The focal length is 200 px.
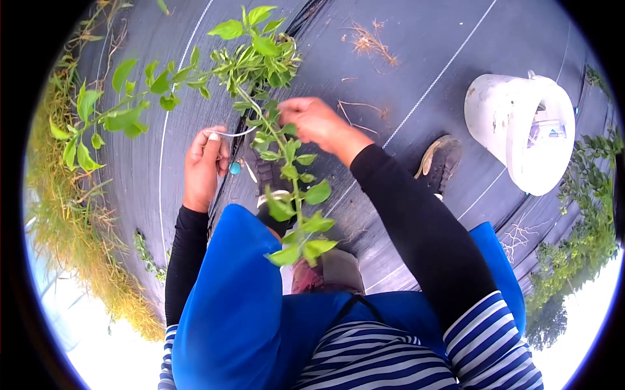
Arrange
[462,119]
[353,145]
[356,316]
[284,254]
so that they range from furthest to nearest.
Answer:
[462,119] > [356,316] > [353,145] > [284,254]

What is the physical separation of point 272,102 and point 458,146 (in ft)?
1.422

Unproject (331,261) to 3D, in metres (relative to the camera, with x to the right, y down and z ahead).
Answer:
(0.017, 0.194, 0.600)

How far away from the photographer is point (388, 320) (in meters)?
0.337

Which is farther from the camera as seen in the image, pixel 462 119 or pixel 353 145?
pixel 462 119

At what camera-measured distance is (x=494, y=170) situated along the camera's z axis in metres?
0.453

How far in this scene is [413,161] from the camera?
0.478m

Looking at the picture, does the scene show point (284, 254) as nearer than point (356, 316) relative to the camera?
Yes

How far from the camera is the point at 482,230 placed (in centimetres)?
30.0

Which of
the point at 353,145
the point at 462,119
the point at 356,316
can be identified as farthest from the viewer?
the point at 462,119

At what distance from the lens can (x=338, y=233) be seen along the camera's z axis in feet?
2.023

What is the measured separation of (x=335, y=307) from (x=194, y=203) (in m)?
0.323

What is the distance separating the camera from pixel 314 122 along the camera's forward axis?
0.840 feet

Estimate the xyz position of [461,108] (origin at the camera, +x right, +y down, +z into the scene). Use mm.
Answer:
(343, -231, 382)

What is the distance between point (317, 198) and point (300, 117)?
130 mm

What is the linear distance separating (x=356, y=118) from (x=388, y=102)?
0.081 meters

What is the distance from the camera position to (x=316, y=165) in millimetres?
465

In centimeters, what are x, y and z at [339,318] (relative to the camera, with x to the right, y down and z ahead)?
(2.6, 22.9, 33.4)

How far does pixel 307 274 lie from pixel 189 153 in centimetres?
46.2

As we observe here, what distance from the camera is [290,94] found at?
35.5 cm

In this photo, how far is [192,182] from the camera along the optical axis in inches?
9.93

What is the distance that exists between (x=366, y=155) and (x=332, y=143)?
0.051m

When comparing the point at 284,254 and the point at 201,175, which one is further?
the point at 201,175
